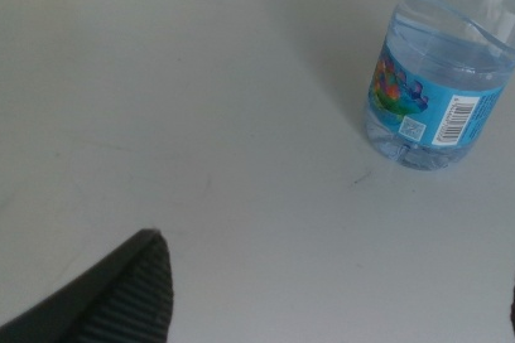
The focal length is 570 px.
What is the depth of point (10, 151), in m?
0.264
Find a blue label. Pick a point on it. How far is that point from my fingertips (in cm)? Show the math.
Where the fingertips would meet: pixel (348, 266), depth ~ 11.9 cm
Blue label: pixel (436, 114), depth ~ 27.3 cm
Ahead = object depth - fingertip depth = 27.3 - 11.9 = 15.4 cm
Right of the fingertips ~ 5.1 cm
Down from the fingertips ~ -3.2 cm
Straight-line distance = sqrt(ahead**2 + right**2 + down**2) = sqrt(15.4**2 + 5.1**2 + (-3.2)**2) = 16.5 cm
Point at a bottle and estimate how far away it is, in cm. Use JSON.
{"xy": [466, 8], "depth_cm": 25.0}
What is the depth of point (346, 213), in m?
0.277
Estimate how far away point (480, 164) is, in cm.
32.2
